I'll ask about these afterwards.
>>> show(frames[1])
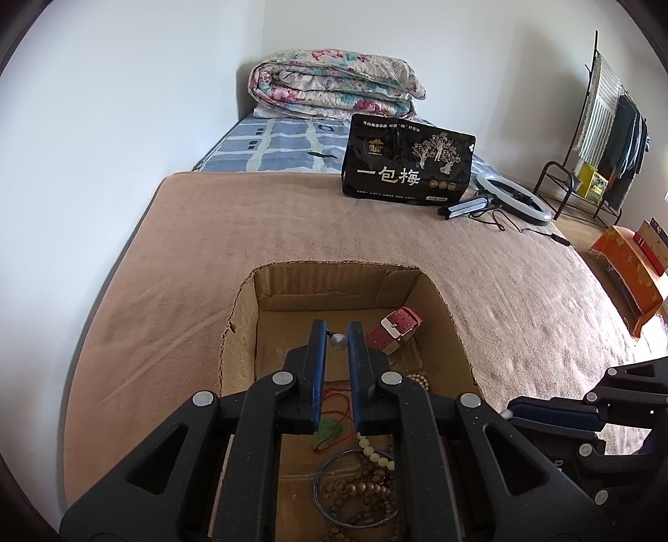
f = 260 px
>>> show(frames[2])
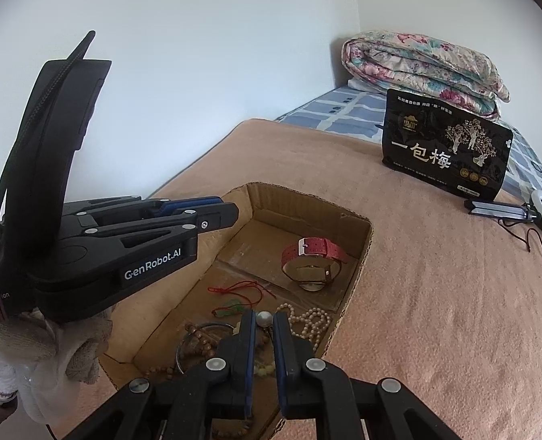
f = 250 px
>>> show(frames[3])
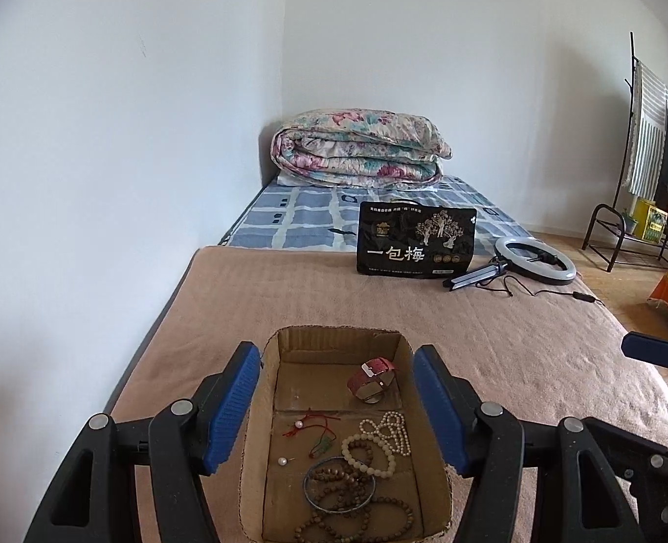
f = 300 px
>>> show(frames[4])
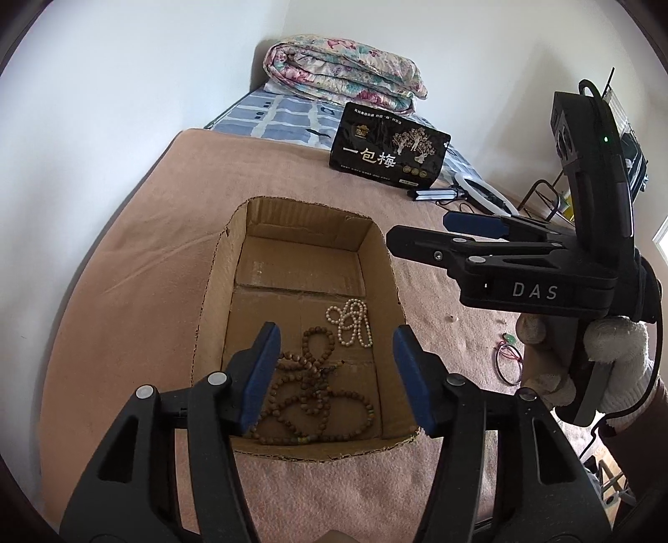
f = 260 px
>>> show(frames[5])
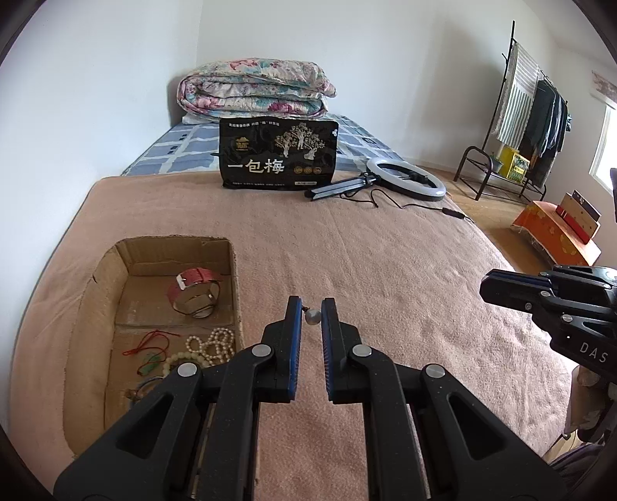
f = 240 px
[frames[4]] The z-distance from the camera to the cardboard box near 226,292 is 24.1 cm.
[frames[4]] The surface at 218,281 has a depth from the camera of 22.1 cm.
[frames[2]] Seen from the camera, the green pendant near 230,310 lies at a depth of 24.1 cm.
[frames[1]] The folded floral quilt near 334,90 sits 87.1 cm from the camera.
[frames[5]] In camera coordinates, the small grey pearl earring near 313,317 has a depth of 12.3 cm.
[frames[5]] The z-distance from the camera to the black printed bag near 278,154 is 44.3 cm.
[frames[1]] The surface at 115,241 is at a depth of 26.9 cm.
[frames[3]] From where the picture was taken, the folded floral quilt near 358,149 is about 113.6 cm away.
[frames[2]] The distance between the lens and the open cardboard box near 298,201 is 28.3 cm.
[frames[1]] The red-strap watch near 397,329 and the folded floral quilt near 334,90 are 101.5 cm apart.
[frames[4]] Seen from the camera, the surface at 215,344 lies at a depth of 20.0 cm.
